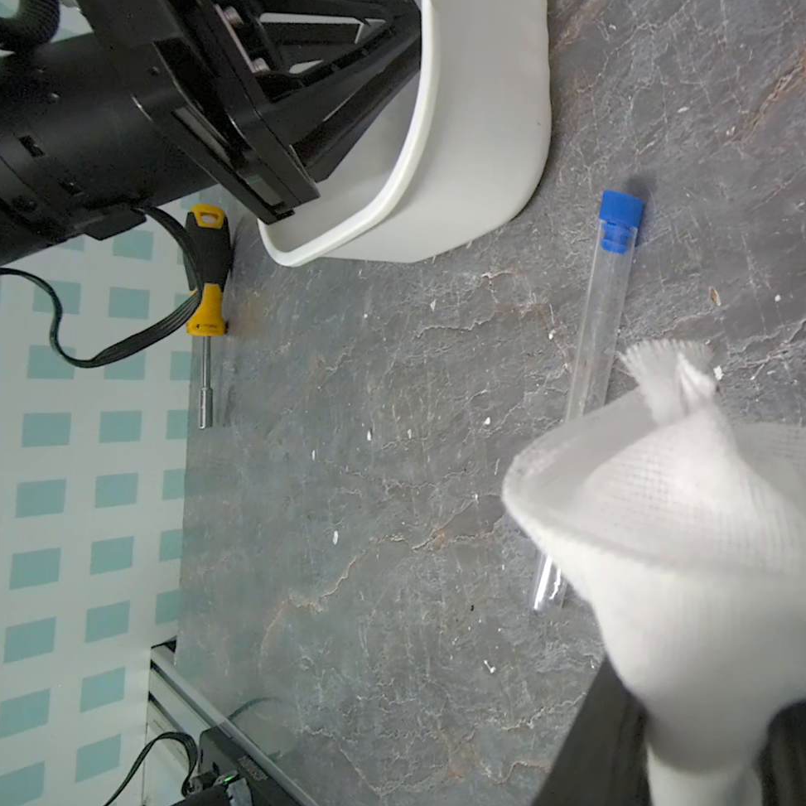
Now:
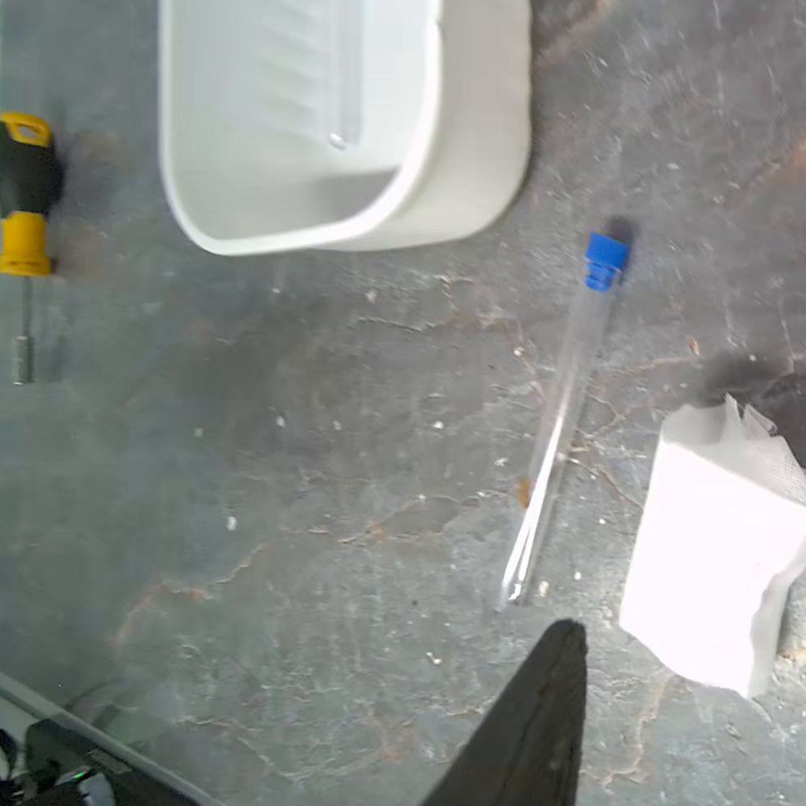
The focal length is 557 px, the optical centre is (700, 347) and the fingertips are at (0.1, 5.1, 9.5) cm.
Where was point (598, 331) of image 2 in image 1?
[620, 299]
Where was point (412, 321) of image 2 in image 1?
[465, 322]
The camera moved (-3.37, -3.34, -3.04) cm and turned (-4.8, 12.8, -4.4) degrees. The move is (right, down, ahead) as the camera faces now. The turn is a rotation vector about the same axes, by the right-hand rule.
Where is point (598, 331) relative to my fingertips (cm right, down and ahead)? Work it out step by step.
Same point in image 1: (620, 299)
Lens distortion: small
Without the rotation = (620, 299) rotated by (4.8, -12.8, 4.4) degrees = (491, 236)
Disparity in x = 491 - 598 = -107 px
Pixels from centre = 491 - 700 = -209 px
Depth = (focal length × move right - pixels from centre × move ahead) / disparity = (557 × (-3.37) - (-209) × (-3.04)) / (-107) = (-1877.09 - 635.36) / (-107) = -2512.45 / (-107) = 23.5 cm
Right of the camera = (x - centre x) × depth / focal length = (598 - 700) × 23.5 / 557 = -4.3 cm
Down from the camera = (y - centre y) × depth / focal length = (331 - 347) × 23.5 / 557 = -0.7 cm
Offset = (right, down, depth) - fingertips = (-4.3, -0.7, 23.5) - (0.1, 5.1, 9.5) = (-4.4, -5.8, 14.0) cm
Between the fingers? no
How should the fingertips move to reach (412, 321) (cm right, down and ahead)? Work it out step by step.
Same point in image 1: (465, 322)
Lens distortion: small
Without the rotation = (465, 322) rotated by (4.8, -12.8, 4.4) degrees = (302, 242)
Disparity in x = 302 - 412 = -110 px
Pixels from centre = 302 - 700 = -398 px
Depth = (focal length × move right - pixels from centre × move ahead) / disparity = (557 × (-3.37) - (-398) × (-3.04)) / (-110) = (-1877.09 - 1209.92) / (-110) = -3087.01 / (-110) = 28.1 cm
Right of the camera = (x - centre x) × depth / focal length = (412 - 700) × 28.1 / 557 = -14.5 cm
Down from the camera = (y - centre y) × depth / focal length = (321 - 347) × 28.1 / 557 = -1.3 cm
Offset = (right, down, depth) - fingertips = (-14.5, -1.3, 28.1) - (0.1, 5.1, 9.5) = (-14.6, -6.4, 18.6) cm
Between the fingers? no
